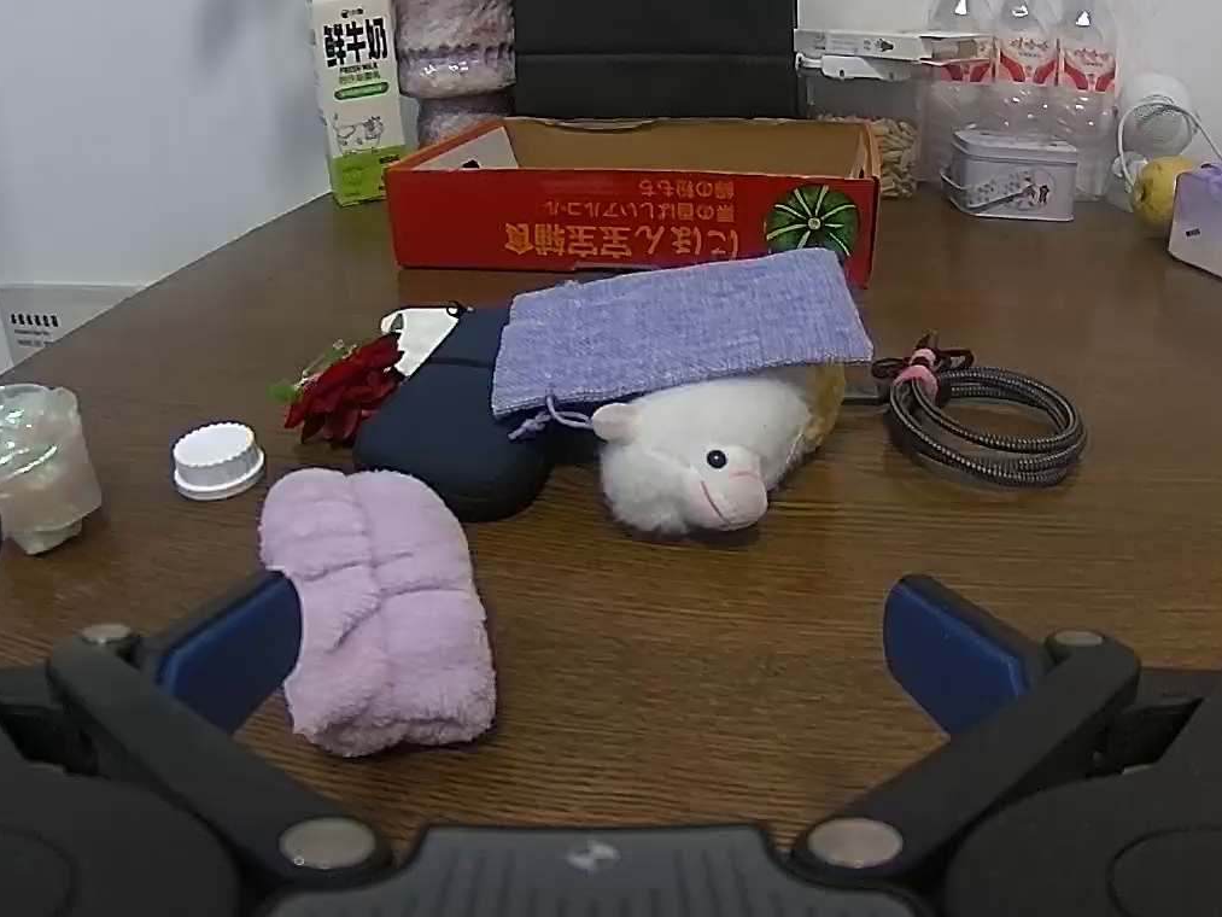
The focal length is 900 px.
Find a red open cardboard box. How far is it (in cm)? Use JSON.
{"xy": [631, 223], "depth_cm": 56.1}
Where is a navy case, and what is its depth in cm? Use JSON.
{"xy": [450, 428], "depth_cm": 33.7}
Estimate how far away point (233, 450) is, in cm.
35.4
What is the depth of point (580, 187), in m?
0.56
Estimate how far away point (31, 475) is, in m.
0.30
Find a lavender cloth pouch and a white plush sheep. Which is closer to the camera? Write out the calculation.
Lavender cloth pouch: pixel (679, 326), depth ≈ 34.8 cm
White plush sheep: pixel (691, 459), depth ≈ 29.8 cm
Compare the depths: 29.8 < 34.8
Closer: white plush sheep
